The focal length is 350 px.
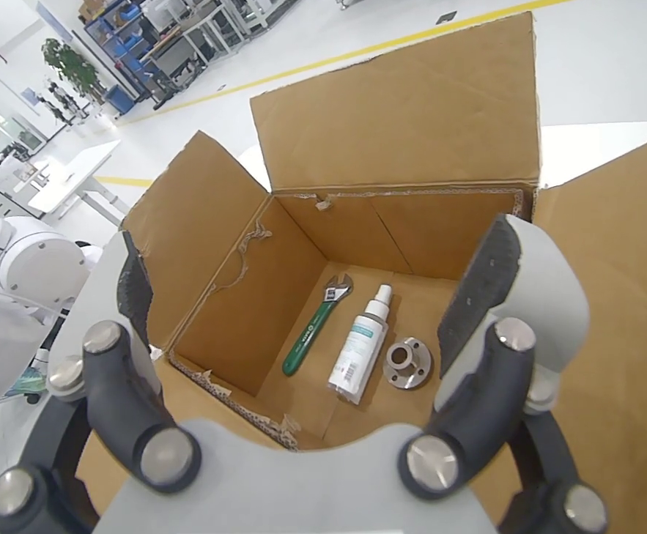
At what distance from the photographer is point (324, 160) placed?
0.37m

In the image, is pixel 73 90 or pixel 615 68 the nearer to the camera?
pixel 615 68

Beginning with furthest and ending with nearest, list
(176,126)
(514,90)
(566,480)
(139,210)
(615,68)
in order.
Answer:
(176,126) → (615,68) → (139,210) → (514,90) → (566,480)

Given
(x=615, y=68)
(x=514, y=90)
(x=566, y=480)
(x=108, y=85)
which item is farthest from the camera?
(x=108, y=85)

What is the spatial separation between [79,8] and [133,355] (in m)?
6.63

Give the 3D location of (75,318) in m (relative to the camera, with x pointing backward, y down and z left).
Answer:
(-0.088, 0.013, 0.064)

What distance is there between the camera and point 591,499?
6.8cm

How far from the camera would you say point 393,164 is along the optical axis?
32.5 centimetres

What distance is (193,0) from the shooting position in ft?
14.06

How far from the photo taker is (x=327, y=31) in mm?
2985

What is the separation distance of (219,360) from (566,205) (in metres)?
0.37

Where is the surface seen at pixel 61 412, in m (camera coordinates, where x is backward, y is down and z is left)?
(-0.075, 0.032, 0.056)

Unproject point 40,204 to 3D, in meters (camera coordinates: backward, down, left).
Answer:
(-1.902, -0.347, 1.648)

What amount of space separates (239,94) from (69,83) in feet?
13.58

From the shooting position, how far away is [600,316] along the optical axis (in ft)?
0.56

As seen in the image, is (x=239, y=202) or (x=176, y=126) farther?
(x=176, y=126)

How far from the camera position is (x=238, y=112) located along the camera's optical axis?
114.66 inches

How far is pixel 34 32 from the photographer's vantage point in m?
4.91

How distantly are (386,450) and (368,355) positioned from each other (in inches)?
13.49

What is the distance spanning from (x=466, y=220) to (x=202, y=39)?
220.65 inches

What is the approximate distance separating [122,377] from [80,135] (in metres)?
6.82

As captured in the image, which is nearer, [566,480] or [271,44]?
[566,480]

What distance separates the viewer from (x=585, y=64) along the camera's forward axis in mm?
1272
